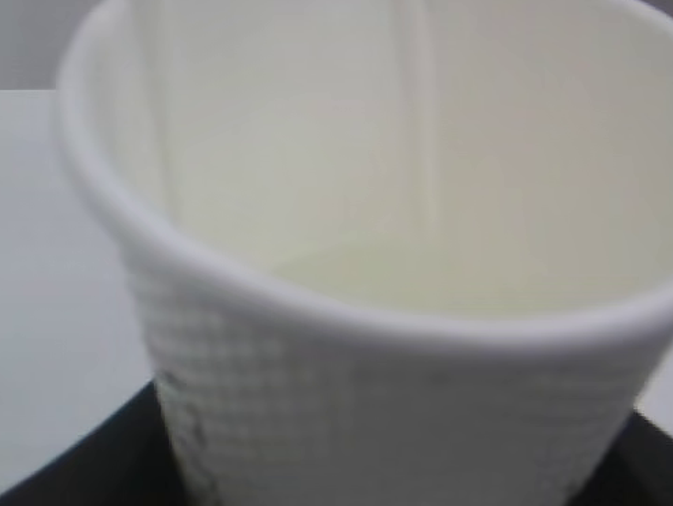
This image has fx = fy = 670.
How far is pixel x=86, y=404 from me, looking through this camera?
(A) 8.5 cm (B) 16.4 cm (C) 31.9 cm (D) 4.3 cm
(C) 31.9 cm
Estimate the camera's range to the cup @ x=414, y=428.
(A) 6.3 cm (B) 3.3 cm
(A) 6.3 cm
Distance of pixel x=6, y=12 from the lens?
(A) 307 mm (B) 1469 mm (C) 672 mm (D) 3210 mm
(C) 672 mm
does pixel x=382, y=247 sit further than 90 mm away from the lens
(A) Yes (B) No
(A) Yes
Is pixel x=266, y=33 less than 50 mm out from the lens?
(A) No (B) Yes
(A) No
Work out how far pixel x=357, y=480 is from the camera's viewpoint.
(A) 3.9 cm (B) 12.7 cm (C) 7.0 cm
(C) 7.0 cm
